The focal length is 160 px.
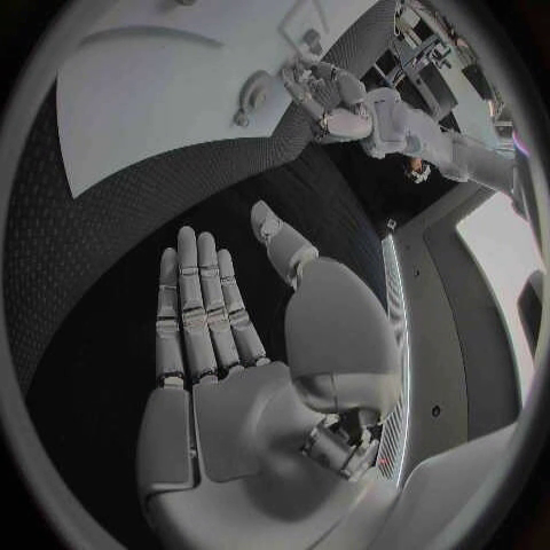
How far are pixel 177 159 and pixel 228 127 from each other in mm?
91

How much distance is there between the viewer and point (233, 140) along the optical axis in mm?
244

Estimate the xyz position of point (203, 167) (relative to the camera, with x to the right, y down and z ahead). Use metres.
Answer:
(-0.119, -0.150, 0.234)

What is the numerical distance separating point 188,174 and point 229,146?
0.307ft

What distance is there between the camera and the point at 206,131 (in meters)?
0.168

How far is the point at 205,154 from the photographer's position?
0.213 meters

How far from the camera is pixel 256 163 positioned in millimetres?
404

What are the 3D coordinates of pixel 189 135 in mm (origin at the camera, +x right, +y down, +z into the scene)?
(-103, -141, 151)

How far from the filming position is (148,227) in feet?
0.672

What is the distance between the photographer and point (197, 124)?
14.6 centimetres

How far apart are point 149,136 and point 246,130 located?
18.9 centimetres

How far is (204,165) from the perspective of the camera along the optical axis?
0.763 ft

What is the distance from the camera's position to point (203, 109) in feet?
0.444

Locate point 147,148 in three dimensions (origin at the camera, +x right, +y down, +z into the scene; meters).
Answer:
(-0.131, -0.107, 0.112)

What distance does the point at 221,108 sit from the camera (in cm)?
15.5
